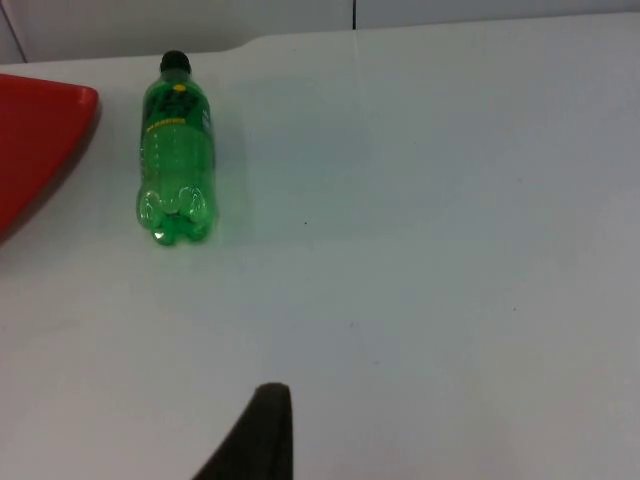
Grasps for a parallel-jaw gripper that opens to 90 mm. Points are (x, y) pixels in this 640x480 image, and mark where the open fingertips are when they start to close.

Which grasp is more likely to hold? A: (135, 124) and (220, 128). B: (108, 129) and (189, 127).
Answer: A

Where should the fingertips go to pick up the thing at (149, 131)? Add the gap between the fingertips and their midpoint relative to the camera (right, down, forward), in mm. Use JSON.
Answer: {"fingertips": [[133, 136], [223, 127]], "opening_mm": 82, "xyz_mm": [-130, -116, 568]}

